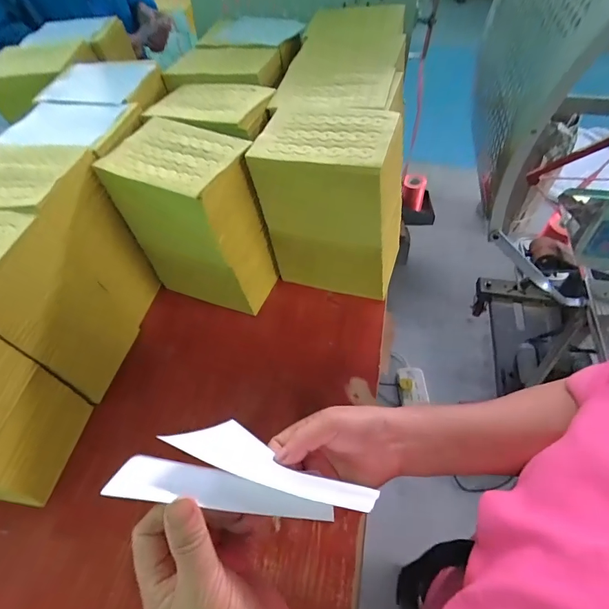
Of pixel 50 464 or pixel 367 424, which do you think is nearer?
pixel 367 424

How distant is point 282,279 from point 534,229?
1816 mm

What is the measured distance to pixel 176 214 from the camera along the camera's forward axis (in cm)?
46.6

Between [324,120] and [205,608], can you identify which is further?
[324,120]

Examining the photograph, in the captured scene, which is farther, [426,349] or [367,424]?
[426,349]

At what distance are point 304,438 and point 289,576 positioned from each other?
153 millimetres

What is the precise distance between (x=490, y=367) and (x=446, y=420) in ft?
4.243

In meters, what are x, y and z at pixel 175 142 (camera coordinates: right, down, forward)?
(-0.158, -0.198, 0.475)

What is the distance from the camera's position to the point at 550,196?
5.928ft

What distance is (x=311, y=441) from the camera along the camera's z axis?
342 millimetres

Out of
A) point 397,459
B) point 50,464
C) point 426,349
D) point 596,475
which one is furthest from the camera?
point 426,349

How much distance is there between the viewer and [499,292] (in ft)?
4.571

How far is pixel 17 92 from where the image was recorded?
2.076 ft

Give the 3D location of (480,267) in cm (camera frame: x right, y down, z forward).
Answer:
(87.6, -18.3, 193.4)

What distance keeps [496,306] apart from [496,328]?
0.088 metres

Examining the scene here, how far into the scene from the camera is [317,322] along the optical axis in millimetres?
558

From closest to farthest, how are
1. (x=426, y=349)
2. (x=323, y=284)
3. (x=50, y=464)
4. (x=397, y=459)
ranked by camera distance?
(x=397, y=459), (x=50, y=464), (x=323, y=284), (x=426, y=349)

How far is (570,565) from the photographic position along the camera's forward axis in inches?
7.45

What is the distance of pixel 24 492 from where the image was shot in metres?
0.404

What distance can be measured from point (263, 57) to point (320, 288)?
401 millimetres

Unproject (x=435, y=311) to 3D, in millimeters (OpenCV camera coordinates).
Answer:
(637, 35, 1899)

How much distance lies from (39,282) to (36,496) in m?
0.229

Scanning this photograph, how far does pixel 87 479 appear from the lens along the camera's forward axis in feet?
1.463
